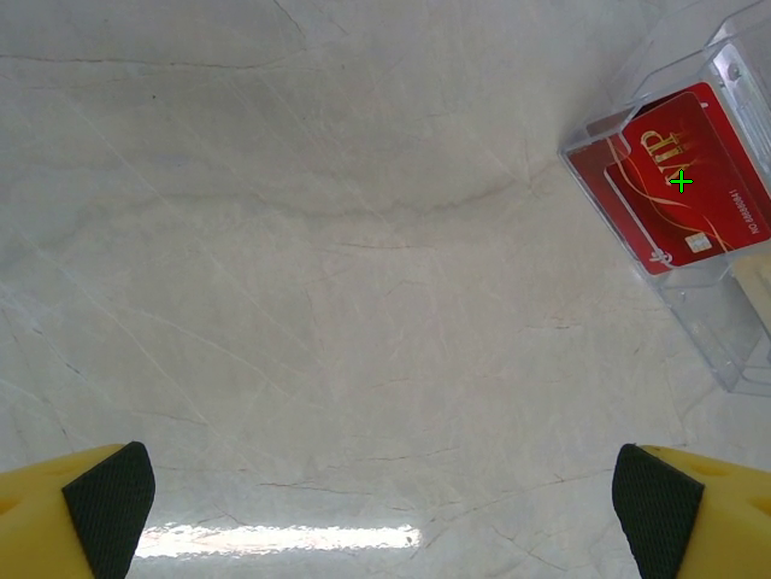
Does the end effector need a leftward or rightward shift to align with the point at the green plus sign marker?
right

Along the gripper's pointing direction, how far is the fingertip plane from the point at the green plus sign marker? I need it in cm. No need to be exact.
15

